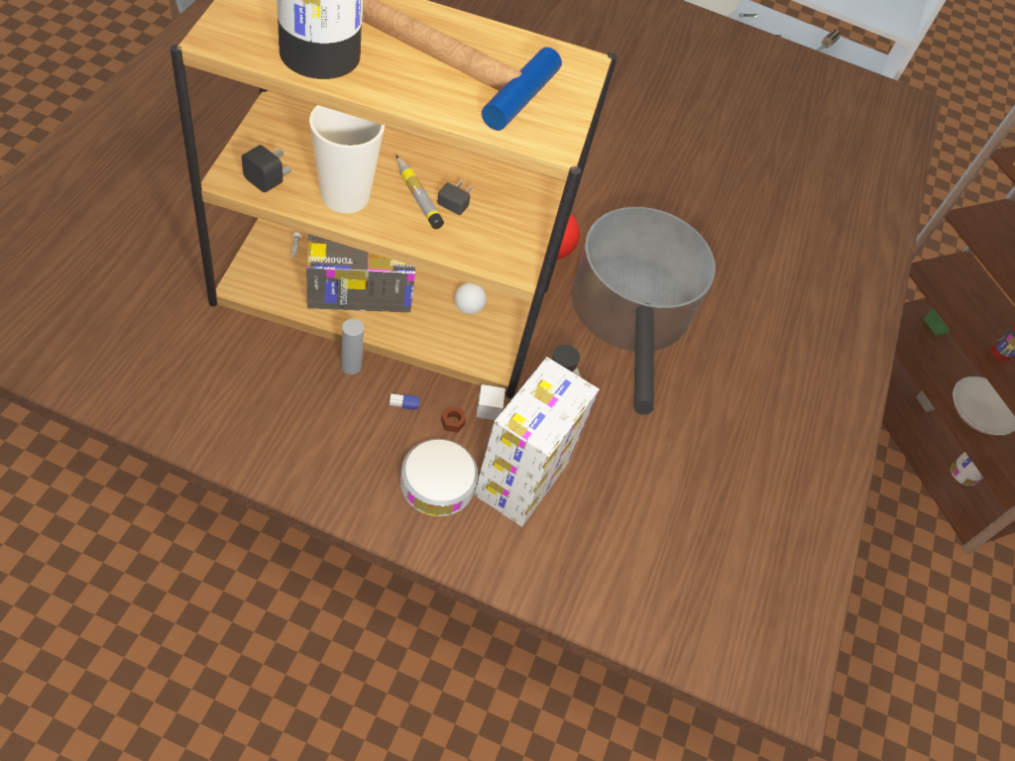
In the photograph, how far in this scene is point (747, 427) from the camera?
3.968ft

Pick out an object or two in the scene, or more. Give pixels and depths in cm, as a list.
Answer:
- can (438,477): 106.0 cm

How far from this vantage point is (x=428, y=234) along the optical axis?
3.430ft

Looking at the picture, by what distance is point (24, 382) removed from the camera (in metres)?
1.08

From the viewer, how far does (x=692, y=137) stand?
1.51m

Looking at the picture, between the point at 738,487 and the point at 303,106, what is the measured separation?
27.06 inches

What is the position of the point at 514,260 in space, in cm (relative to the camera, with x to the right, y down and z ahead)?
(0.8, -13.1, 104.4)

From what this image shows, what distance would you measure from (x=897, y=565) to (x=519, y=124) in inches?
60.59

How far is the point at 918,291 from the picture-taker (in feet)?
8.27

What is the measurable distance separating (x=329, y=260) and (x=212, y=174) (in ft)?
0.54

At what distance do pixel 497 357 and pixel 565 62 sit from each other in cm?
37.5

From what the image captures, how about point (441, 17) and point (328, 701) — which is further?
point (328, 701)

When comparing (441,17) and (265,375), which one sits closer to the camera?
(441,17)

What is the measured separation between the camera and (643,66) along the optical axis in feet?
5.24

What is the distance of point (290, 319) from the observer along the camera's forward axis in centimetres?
117.3

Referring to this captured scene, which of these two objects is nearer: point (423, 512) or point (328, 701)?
point (423, 512)

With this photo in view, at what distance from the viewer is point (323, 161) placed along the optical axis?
0.98 m

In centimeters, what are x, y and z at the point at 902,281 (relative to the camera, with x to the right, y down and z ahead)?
(57.7, -14.4, 140.3)
